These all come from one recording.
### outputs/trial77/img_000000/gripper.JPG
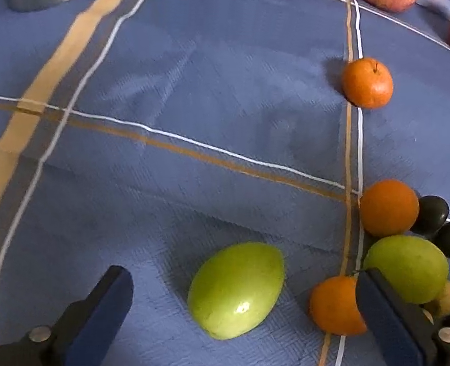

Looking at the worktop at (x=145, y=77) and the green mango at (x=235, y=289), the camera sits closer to the green mango.
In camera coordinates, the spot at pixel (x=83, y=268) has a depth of 15.1 cm.
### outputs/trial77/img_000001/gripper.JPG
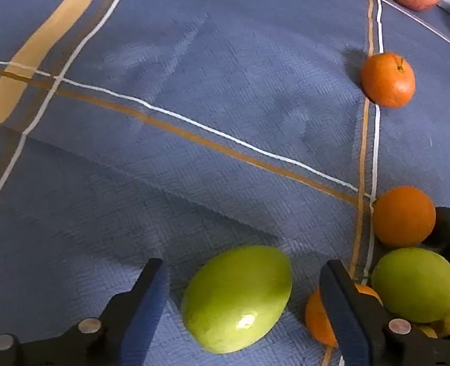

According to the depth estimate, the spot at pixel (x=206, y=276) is 11.4 cm from the camera.
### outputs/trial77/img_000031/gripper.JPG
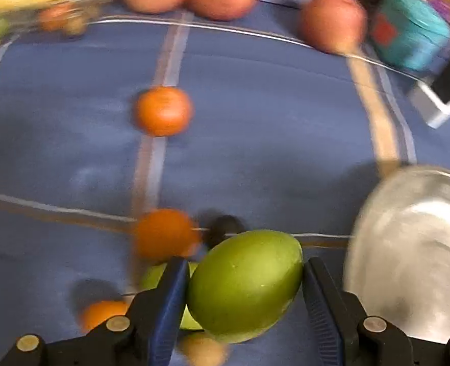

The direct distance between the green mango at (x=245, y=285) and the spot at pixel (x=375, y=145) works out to 22.3 cm.
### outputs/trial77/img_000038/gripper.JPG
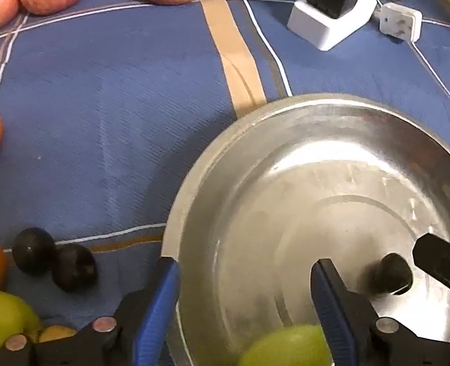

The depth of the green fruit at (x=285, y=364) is 11.4 cm.
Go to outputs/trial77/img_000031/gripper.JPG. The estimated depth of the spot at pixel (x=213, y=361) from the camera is 15.7 cm.
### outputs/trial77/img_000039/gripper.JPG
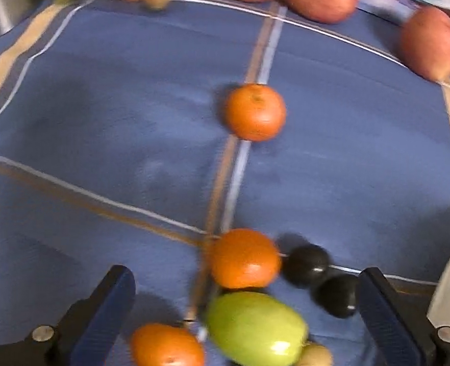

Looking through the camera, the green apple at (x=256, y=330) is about 13.2 cm away.
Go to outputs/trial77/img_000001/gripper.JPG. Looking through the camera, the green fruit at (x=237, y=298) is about 10.7 cm away.
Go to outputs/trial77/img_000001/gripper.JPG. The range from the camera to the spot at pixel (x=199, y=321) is 10.7 cm.
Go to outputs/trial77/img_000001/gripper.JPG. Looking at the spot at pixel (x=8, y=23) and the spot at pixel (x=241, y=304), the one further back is the spot at pixel (x=8, y=23).
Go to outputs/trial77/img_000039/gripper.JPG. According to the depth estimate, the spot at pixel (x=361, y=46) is 27.4 cm from the camera.
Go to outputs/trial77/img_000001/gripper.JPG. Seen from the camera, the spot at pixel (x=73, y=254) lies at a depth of 13.2 cm.
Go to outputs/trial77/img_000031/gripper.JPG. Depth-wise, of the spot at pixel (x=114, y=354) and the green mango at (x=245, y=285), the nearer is the spot at pixel (x=114, y=354).
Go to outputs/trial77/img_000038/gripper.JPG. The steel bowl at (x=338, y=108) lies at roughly 19.3 cm from the camera.
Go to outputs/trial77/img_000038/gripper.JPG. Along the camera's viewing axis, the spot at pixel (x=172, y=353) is 12.0 cm out.
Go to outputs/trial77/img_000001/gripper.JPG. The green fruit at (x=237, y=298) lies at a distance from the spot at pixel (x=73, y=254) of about 8.0 cm.
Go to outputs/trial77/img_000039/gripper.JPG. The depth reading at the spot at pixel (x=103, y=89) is 21.8 cm.
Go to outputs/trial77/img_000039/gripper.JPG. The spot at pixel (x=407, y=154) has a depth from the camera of 22.1 cm.
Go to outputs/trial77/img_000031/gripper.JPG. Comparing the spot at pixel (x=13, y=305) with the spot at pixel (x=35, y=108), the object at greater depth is the spot at pixel (x=35, y=108).
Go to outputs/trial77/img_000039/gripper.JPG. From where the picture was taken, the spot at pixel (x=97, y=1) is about 26.4 cm away.
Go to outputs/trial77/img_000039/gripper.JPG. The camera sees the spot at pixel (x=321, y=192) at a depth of 20.1 cm.
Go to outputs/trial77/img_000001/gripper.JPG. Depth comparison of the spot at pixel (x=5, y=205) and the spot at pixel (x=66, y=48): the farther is the spot at pixel (x=66, y=48).
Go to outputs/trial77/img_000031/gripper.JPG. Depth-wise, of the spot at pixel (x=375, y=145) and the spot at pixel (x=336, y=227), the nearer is the spot at pixel (x=336, y=227).
